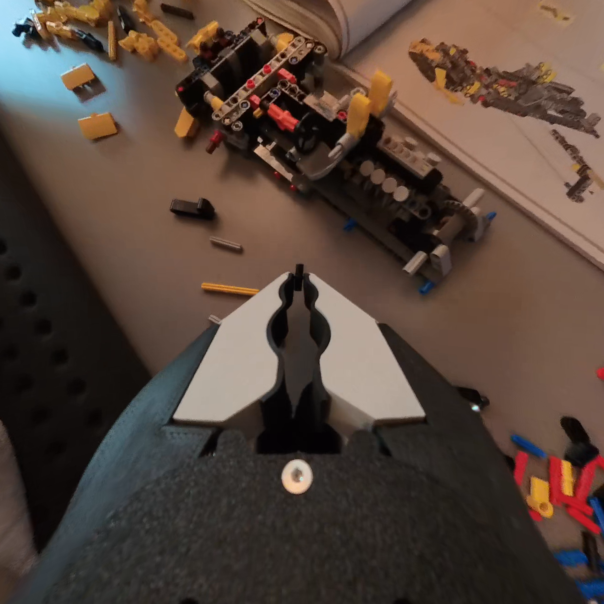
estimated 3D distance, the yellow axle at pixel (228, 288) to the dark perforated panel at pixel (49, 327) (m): 0.106
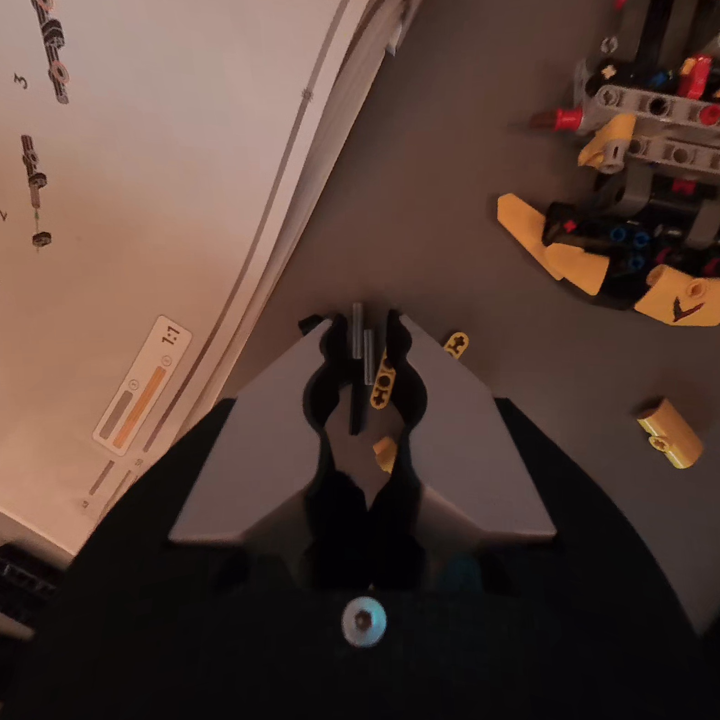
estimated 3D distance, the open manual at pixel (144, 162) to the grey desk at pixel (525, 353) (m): 0.170
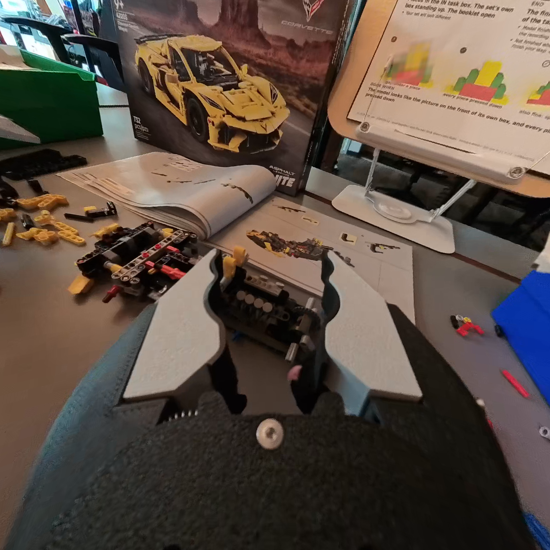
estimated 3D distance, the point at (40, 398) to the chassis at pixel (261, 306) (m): 0.154
